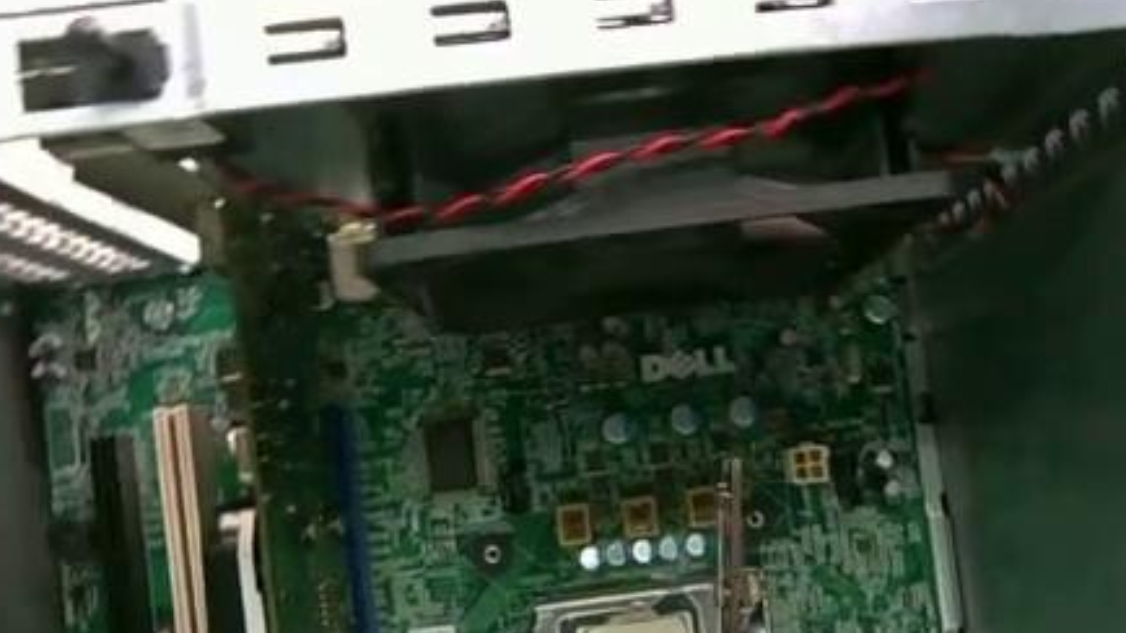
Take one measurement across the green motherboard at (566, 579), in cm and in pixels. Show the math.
True size ≈ 24.5 cm
Edges: (67, 629), (935, 543)
Size in pixels = √((935 - 67)² + (629 - 543)²) = 872 px
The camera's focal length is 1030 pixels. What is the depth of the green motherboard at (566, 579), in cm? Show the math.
Distance from the camera = focal length × true size / size in pixels = 1030 × 24.5 / 872 = 28.9 cm
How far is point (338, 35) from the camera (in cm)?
13.6
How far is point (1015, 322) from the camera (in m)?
0.238
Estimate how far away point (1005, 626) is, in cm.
26.9
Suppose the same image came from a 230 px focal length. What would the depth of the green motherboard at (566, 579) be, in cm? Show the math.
Distance from the camera = focal length × true size / size in pixels = 230 × 24.5 / 872 = 6.5 cm
